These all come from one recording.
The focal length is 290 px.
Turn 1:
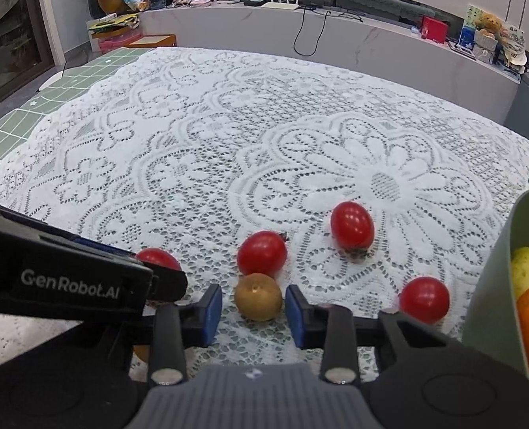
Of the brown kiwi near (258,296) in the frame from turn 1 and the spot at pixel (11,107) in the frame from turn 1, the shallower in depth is the brown kiwi near (258,296) in the frame from turn 1.
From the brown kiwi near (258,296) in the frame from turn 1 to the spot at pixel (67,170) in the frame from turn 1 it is 24.3 cm.
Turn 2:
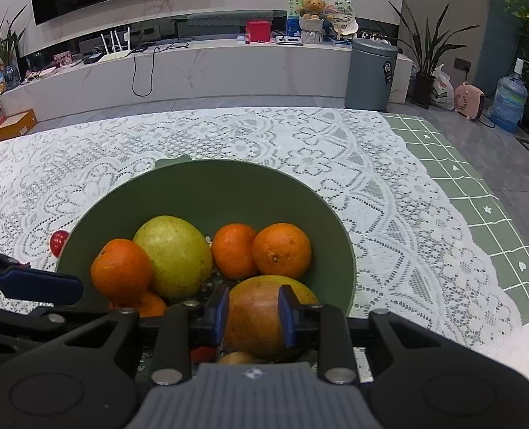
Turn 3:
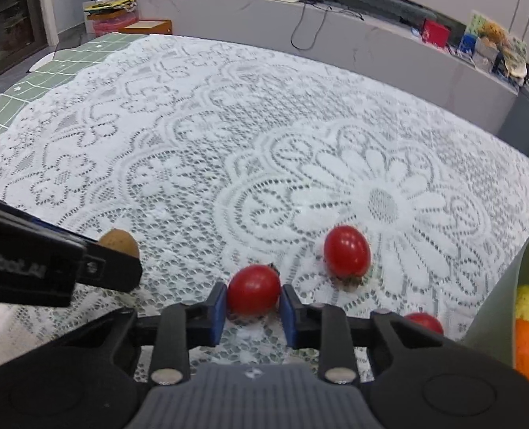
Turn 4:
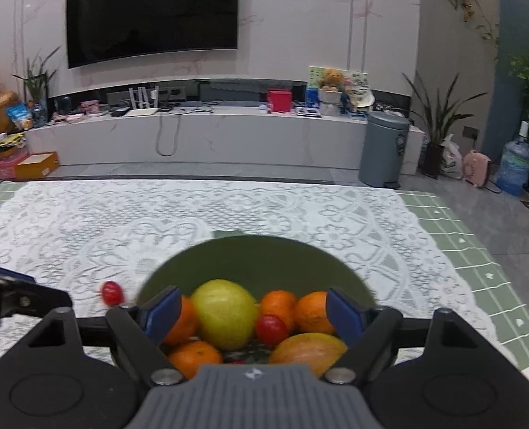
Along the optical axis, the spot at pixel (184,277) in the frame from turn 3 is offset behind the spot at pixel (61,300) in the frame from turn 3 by 11.1 cm.
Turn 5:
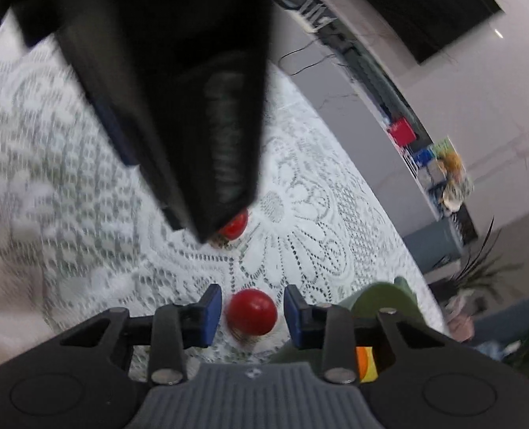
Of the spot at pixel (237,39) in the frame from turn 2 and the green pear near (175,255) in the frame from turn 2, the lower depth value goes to the green pear near (175,255) in the frame from turn 2.
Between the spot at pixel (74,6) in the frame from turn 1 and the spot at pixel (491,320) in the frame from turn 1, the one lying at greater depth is the spot at pixel (74,6) in the frame from turn 1.
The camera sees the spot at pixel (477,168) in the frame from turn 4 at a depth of 171.2 cm.
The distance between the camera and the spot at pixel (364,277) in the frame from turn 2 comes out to 26.1 cm.
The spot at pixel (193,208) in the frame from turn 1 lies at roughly 22.2 cm from the camera.
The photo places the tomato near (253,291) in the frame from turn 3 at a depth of 13.8 cm.
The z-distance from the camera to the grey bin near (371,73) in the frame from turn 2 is 132.3 cm.
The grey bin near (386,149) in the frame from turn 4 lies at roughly 148.1 cm from the camera.
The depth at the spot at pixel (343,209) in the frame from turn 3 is 22.1 cm.
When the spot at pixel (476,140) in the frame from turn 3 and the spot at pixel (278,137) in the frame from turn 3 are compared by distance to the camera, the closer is the spot at pixel (278,137) in the frame from turn 3.
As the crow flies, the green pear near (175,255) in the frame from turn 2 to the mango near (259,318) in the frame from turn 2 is 8.0 cm.
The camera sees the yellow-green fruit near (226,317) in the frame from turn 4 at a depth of 24.3 cm.
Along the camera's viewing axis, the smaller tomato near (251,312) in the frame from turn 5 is 17.8 cm out.
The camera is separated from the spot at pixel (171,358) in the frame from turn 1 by 6.2 cm.
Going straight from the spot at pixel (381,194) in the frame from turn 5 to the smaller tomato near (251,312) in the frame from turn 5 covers 162.7 cm.
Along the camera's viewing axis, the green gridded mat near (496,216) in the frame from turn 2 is 32.3 cm out.
